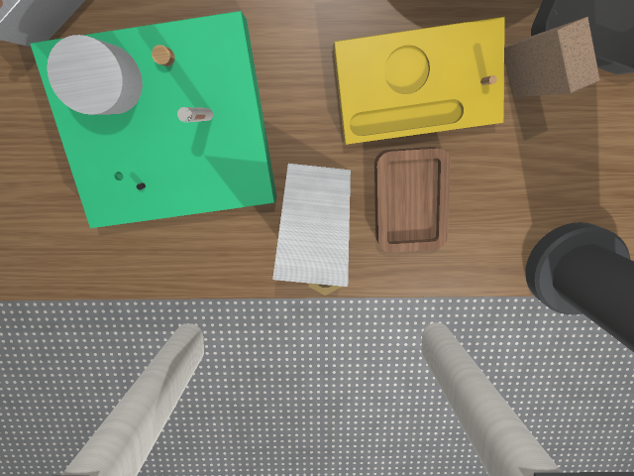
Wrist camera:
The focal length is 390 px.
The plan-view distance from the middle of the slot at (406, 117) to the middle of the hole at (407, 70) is 3.7cm.
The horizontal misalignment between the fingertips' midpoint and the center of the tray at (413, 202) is 9.0cm.
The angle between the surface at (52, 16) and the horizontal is 90°.
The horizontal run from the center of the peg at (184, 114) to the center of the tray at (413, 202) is 19.0cm.
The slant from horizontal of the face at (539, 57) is 90°.
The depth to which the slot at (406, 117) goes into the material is 0.6cm.
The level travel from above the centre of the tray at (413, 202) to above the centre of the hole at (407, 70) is 11.0cm.
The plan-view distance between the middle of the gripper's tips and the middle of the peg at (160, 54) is 16.1cm.
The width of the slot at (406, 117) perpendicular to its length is 1.9cm.
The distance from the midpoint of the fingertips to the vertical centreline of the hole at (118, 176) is 16.5cm.
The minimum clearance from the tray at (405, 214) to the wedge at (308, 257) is 2.2cm.
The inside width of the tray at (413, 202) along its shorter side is 4.7cm.
